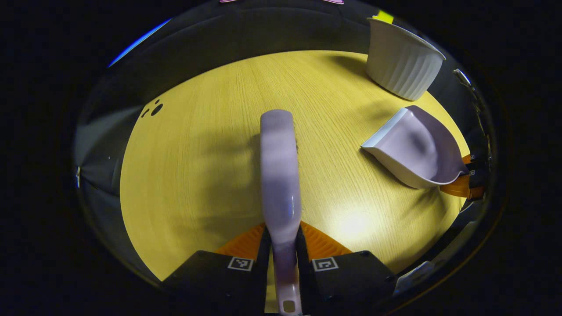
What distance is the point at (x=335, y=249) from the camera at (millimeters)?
80mm
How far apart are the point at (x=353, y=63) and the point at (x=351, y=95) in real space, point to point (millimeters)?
194mm
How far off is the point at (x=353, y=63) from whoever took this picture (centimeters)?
27.0cm
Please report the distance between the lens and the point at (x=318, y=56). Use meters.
0.280m
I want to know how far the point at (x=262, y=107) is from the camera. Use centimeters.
21.9cm
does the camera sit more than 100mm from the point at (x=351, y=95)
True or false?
true
